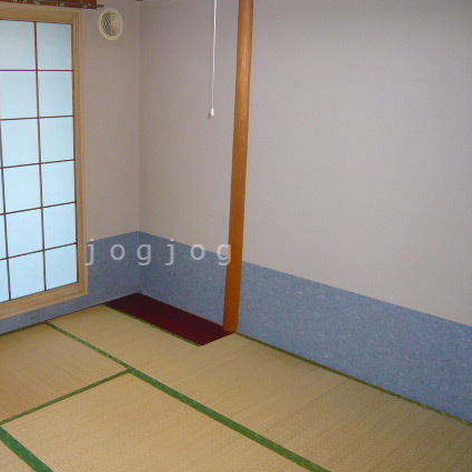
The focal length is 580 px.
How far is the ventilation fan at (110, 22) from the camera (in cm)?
356.7
